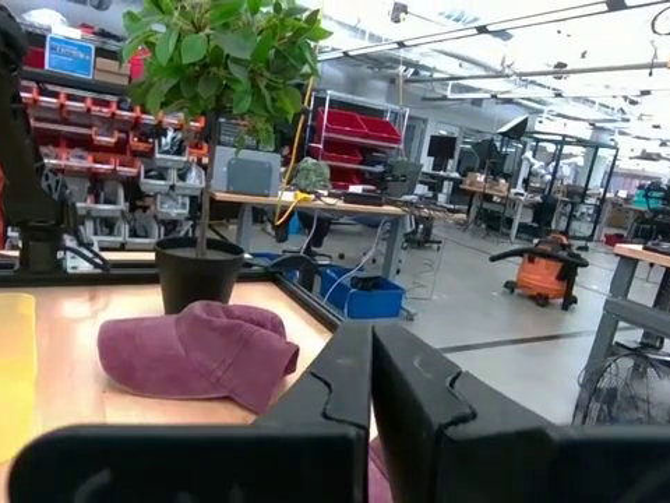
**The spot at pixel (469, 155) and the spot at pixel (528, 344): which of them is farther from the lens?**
the spot at pixel (469, 155)

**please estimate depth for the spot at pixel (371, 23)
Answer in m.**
about 4.77 metres

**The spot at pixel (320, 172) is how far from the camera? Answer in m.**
about 3.15 metres

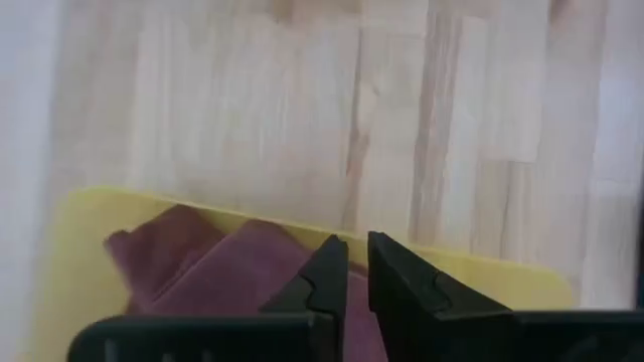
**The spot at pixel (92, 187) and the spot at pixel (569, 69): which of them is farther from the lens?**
the spot at pixel (569, 69)

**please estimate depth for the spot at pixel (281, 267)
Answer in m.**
about 0.16 metres

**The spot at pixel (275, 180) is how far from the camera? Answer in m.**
about 0.21 metres

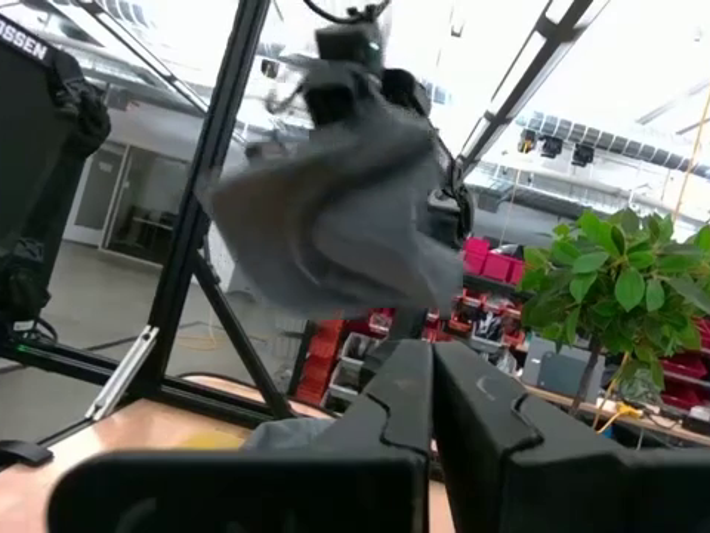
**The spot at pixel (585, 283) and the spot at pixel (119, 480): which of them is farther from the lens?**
the spot at pixel (585, 283)

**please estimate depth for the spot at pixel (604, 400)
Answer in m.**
about 2.24 metres

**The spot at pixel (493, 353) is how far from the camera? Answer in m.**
about 2.32 metres

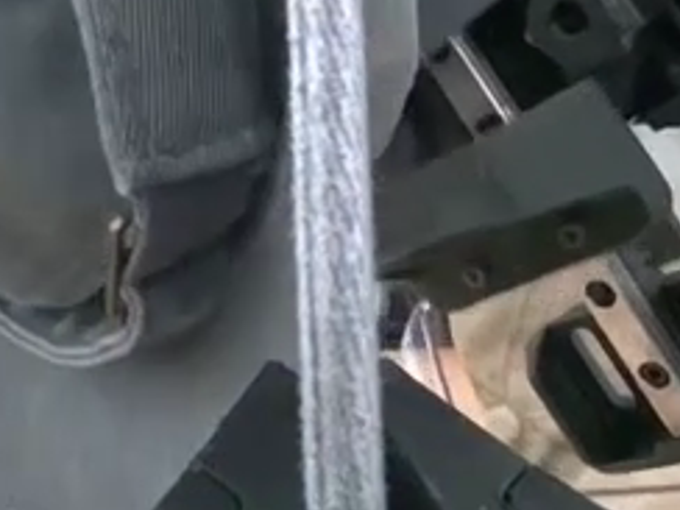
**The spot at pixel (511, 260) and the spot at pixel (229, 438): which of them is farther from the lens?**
the spot at pixel (511, 260)

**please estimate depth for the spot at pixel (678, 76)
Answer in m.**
about 0.17 metres

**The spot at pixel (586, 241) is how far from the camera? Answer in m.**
about 0.16 metres

